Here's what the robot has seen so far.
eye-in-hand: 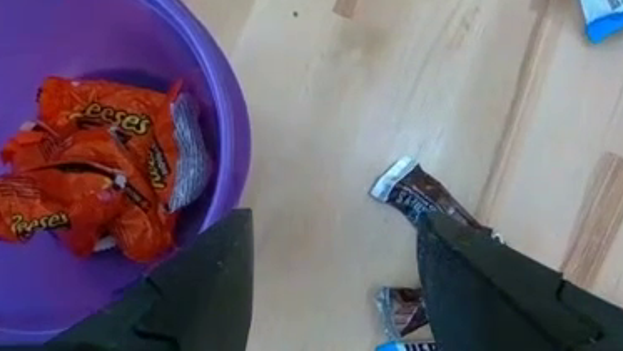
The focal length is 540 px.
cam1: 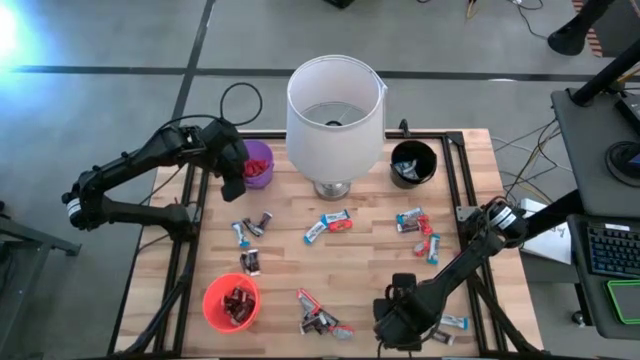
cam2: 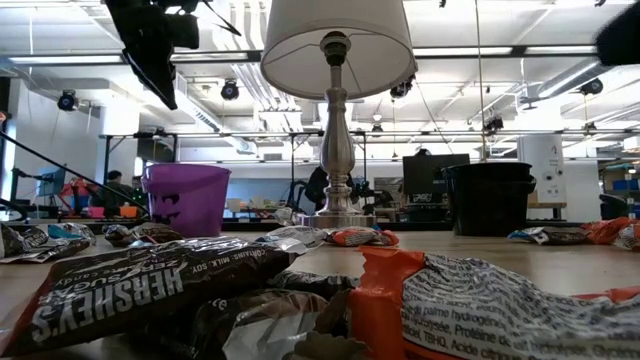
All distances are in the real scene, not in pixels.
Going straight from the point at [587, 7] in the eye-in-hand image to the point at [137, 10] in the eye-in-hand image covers 0.251 m.
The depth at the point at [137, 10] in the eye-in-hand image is 0.218 m.
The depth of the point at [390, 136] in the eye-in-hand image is 0.314 m.
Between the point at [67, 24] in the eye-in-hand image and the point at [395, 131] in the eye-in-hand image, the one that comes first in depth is the point at [67, 24] in the eye-in-hand image.
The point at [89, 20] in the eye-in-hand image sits 0.242 m from the camera.
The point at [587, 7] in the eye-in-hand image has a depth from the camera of 0.312 m.
